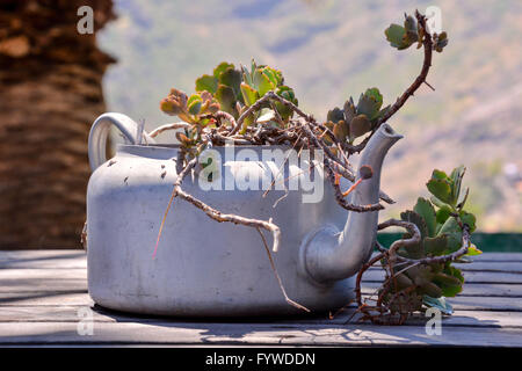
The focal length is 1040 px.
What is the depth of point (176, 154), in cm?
89.4
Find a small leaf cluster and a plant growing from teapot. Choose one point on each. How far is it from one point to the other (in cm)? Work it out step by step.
Small leaf cluster: pixel (434, 244), depth ≈ 88.0 cm
Plant growing from teapot: pixel (338, 139), depth ≈ 92.8 cm
Offset in the image plane ≈ 12.0 cm
Depth offset = 92.8 - 88.0 = 4.8 cm
Distance = √(offset in the image plane² + depth offset²) = √(12.0² + 4.8²) = 12.9 cm
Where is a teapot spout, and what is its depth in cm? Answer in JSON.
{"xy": [357, 226], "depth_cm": 83.8}
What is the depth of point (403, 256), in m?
0.897
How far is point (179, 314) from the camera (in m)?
0.876
